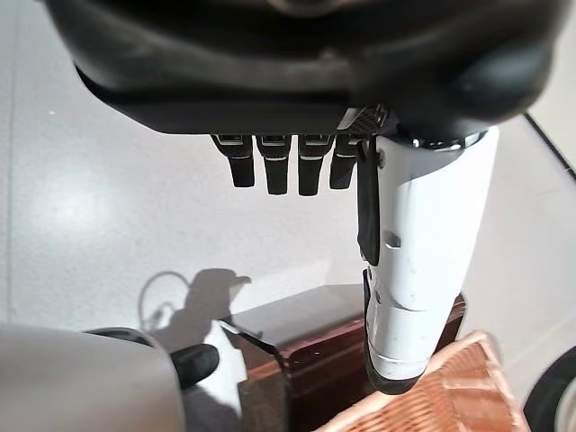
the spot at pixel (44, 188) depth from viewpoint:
564 mm.
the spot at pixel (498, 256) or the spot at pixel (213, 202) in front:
The spot at pixel (213, 202).
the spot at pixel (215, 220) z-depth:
648 mm.
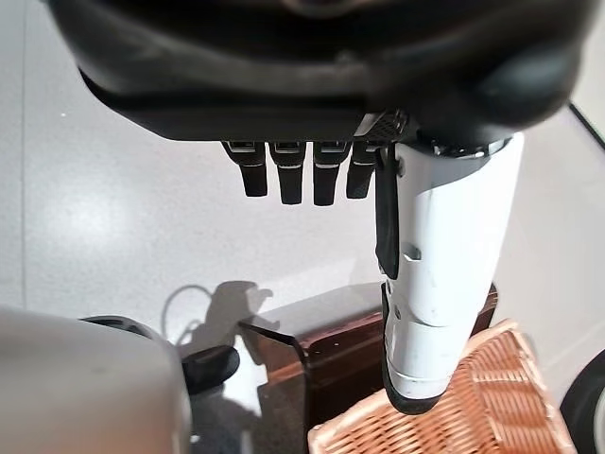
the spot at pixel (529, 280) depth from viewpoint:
810 mm.
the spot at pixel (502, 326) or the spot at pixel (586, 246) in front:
The spot at pixel (502, 326).
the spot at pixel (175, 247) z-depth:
598 mm.
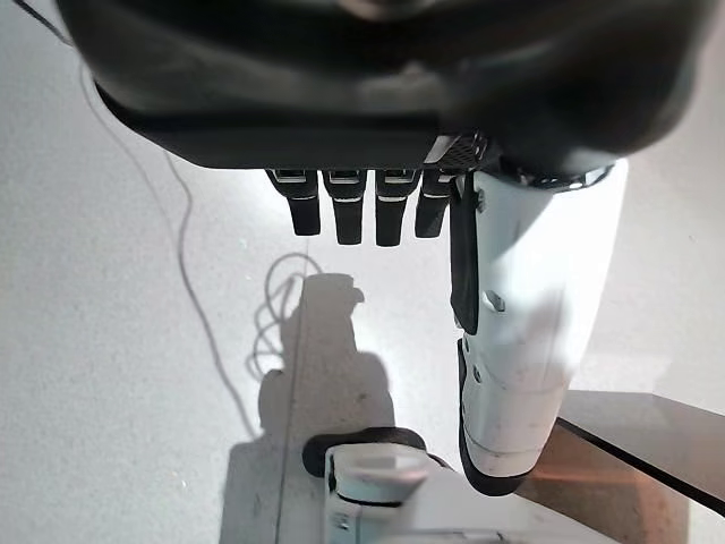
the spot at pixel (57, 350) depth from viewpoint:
520 mm.
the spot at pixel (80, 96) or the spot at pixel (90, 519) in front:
The spot at pixel (90, 519).
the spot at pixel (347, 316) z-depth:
566 mm.
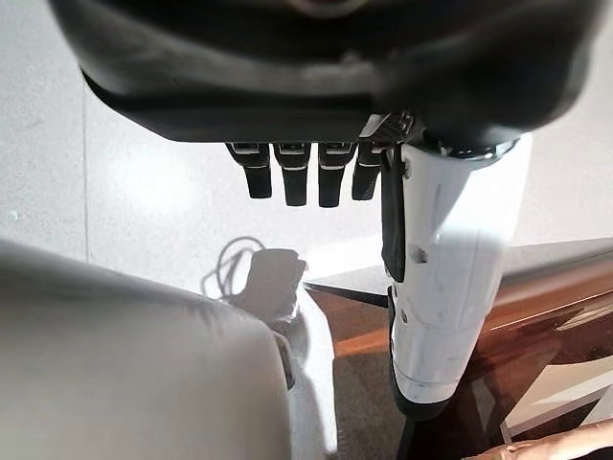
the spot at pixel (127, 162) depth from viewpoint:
534 mm.
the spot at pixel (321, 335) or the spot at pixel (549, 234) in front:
The spot at pixel (321, 335).
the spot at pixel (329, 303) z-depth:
512 mm.
